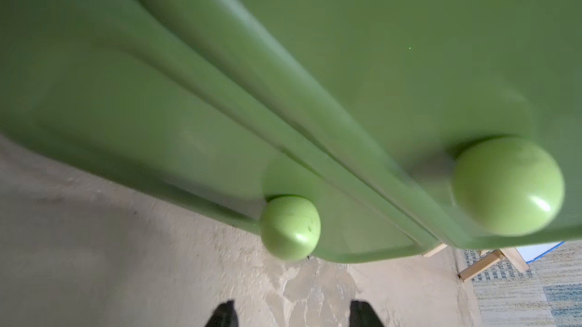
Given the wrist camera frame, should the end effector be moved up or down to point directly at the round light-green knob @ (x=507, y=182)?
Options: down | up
up
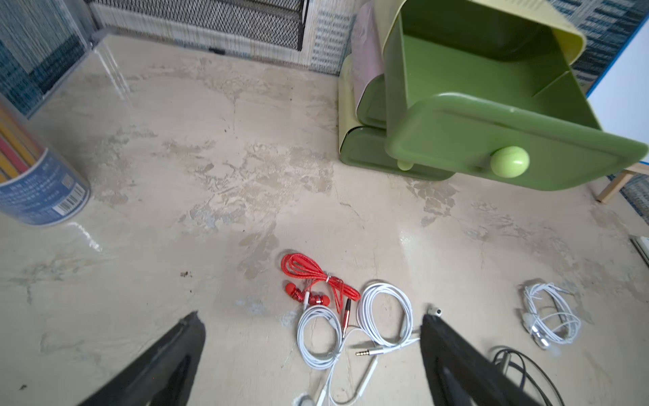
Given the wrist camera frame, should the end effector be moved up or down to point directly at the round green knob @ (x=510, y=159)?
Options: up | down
up
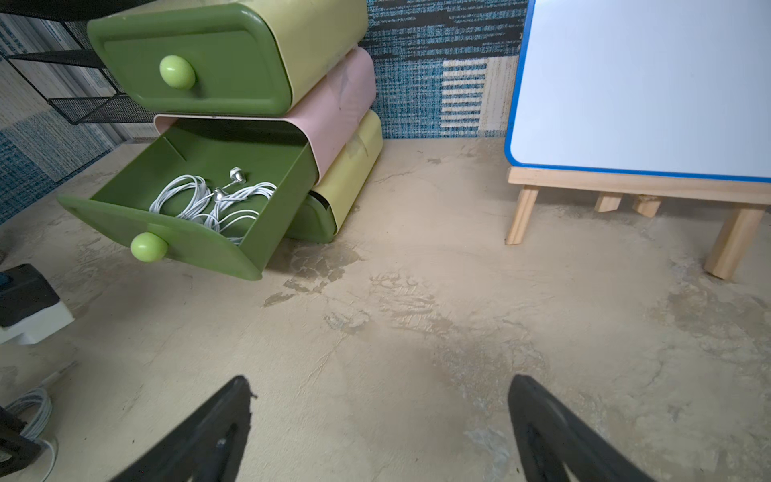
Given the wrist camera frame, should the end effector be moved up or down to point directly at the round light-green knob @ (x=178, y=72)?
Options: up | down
up
